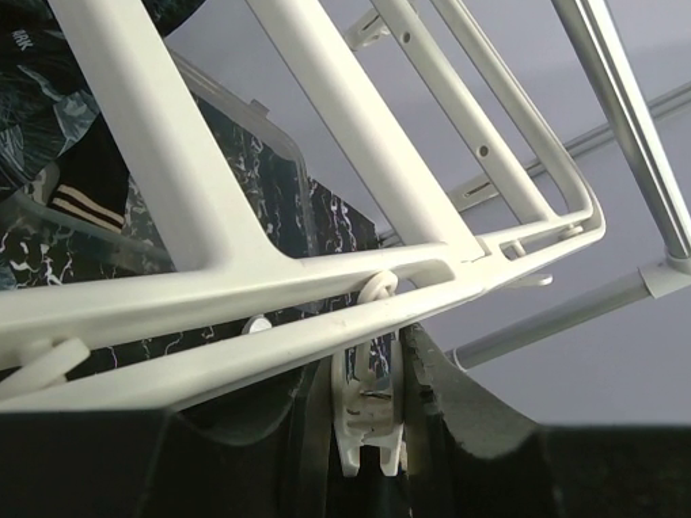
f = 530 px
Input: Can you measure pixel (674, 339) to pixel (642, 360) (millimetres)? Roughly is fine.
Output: Around 58 mm
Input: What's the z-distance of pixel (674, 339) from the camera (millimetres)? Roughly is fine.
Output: Around 819 mm
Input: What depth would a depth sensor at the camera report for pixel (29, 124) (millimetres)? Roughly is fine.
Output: Around 400 mm
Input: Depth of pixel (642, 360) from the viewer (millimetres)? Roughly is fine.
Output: Around 835 mm
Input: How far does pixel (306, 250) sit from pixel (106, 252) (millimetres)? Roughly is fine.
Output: Around 397 mm
